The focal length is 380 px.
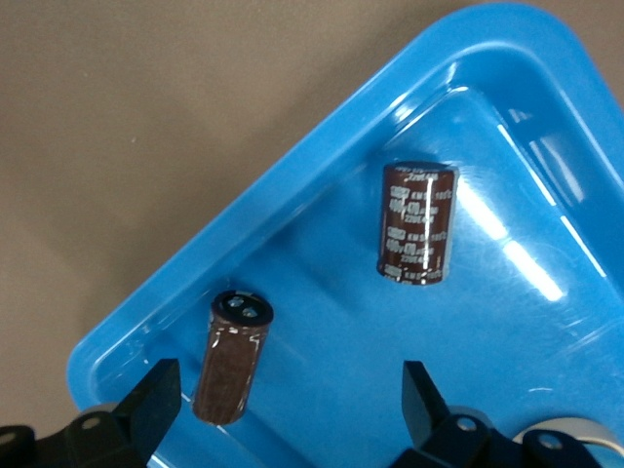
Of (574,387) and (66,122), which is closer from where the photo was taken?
(66,122)

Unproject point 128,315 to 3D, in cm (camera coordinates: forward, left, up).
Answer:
(16.7, 8.3, -3.4)

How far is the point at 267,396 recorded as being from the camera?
8.37 inches

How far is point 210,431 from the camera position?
0.706 feet

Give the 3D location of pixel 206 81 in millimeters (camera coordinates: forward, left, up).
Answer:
(160, 46, 67)

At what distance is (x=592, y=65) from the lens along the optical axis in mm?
124

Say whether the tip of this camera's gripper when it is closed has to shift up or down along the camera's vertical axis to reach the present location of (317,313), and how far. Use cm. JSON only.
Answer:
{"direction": "up", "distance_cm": 2.4}

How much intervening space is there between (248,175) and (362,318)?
0.297ft

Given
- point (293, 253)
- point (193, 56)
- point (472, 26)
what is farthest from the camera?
point (293, 253)

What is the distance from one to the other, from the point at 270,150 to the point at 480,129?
0.296 ft

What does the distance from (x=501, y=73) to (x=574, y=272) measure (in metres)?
0.102

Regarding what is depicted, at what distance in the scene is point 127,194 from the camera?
179 millimetres

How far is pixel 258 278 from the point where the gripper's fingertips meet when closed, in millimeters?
52

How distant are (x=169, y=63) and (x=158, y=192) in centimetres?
5.7

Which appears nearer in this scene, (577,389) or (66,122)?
(66,122)

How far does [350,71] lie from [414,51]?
1.43 inches

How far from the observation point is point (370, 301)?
189mm

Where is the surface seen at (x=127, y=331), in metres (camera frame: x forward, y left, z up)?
(0.170, 0.085, -0.043)

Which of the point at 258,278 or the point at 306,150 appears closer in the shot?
the point at 306,150

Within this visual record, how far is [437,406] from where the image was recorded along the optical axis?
0.116m

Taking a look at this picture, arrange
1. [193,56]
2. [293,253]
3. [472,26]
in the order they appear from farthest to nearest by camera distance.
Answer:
[293,253] > [193,56] > [472,26]

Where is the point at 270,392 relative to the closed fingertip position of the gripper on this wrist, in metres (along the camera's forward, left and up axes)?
(0.047, 0.015, -0.024)

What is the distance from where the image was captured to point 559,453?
0.091m

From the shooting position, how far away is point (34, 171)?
17.8 centimetres

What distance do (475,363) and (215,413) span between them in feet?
0.437

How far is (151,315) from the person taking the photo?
0.167 meters

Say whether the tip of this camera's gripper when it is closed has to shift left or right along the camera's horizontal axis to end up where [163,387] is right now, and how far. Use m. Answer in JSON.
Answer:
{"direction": "left", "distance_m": 0.044}
